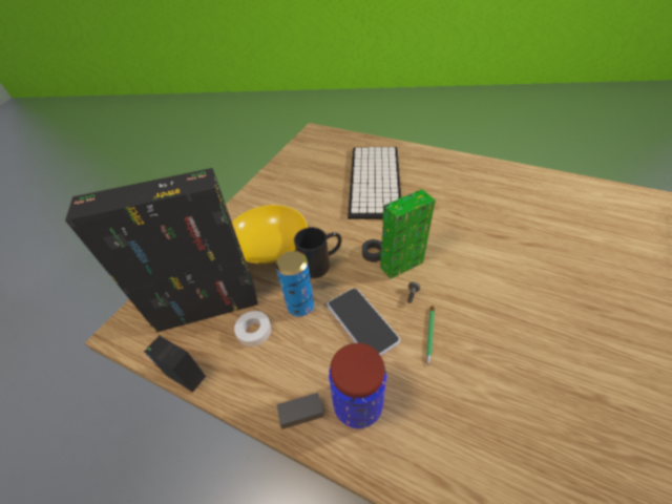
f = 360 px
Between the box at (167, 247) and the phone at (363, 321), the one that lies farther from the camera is the phone.
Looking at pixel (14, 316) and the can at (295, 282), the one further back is pixel (14, 316).
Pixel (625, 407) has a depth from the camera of 0.544 m.
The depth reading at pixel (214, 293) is 0.645 m.
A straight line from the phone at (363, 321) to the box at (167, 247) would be 0.354 m long.
